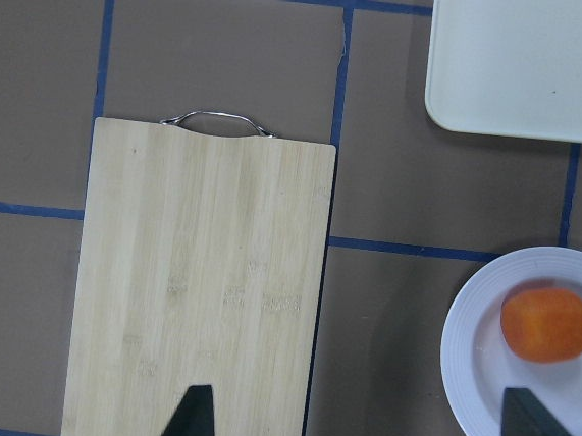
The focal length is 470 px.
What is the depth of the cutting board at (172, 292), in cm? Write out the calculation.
Actual size: about 24.5 cm
Opposite edges: (77, 281), (317, 310)
Apparent size = sqrt((317 - 77)^2 + (310 - 281)^2) = 242 px
Distance from the camera = focal length * actual size / apparent size = 470 * 24.5 / 242 = 47.6 cm
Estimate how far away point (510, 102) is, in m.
0.471
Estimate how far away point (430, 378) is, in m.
0.485
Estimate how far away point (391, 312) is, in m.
0.483
